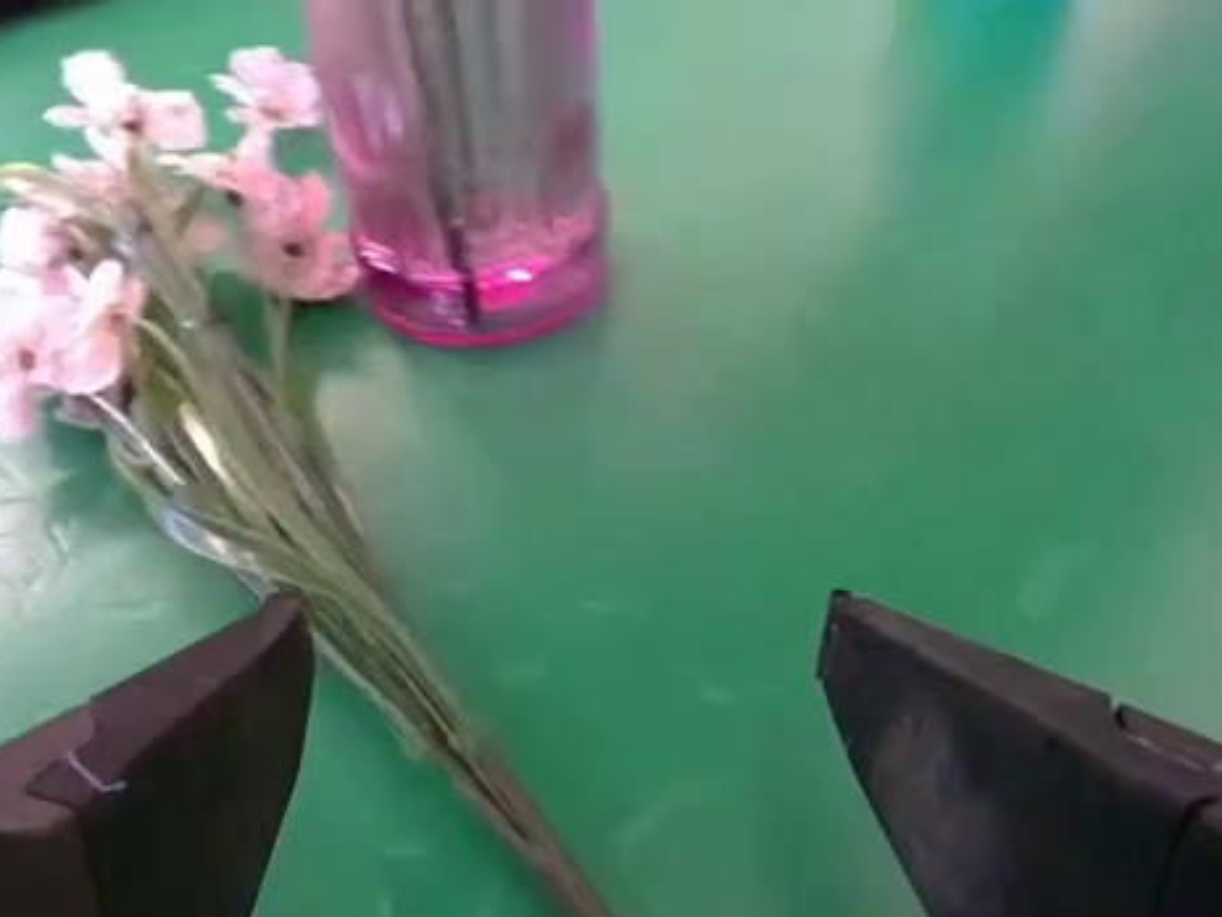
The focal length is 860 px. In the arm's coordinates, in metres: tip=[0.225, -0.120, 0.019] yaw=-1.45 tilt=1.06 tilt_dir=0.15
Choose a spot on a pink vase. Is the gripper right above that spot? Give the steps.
Pink vase: at (456, 77)
Going straight down, the gripper lands at: (576, 747)
Offset right in the picture ≈ -0.016 m
Offset up in the picture ≈ 0.114 m
Picture right, in the arm's axes = (cos(yaw), sin(yaw)) = (cos(-1.45), sin(-1.45)) = (0.121, -0.993)
Picture up, in the arm's axes = (-sin(yaw), cos(yaw)) = (0.993, 0.121)
Move = offset right × picture right + offset up × picture up = -0.016 × (0.121, -0.993) + 0.114 × (0.993, 0.121) = (0.111, 0.030) m
Goal = tip + move = (0.225, -0.120) + (0.111, 0.030) = (0.336, -0.090) m
Length of the move = √(0.111² + 0.030²) = 0.115 m
Lined up (within 0.02 m)? 0.115 ≥ 0.02, so no
